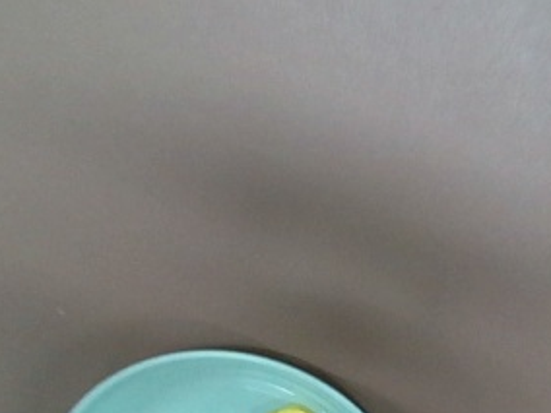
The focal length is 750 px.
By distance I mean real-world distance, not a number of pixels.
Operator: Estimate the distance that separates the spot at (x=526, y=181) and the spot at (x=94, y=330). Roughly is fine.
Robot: 23 cm.
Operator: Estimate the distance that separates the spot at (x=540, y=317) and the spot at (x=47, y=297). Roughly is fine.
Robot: 25 cm.
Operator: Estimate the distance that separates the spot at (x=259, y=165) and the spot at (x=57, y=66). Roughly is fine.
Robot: 11 cm.
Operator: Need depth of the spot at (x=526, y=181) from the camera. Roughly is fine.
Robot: 34 cm.
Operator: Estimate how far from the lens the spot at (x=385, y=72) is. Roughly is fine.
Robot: 35 cm.
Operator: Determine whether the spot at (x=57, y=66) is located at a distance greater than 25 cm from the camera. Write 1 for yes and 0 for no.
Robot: 1
